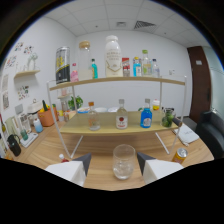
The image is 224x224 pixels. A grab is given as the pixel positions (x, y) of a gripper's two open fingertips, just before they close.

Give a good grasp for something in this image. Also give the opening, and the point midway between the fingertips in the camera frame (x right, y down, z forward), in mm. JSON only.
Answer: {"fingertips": [[110, 157], [137, 157]], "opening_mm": 82, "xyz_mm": [35, 134, 233]}

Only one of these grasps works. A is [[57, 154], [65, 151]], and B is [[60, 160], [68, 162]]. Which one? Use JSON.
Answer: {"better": "B", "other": "misses"}

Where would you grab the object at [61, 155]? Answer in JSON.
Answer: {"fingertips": [[60, 163], [68, 159]]}

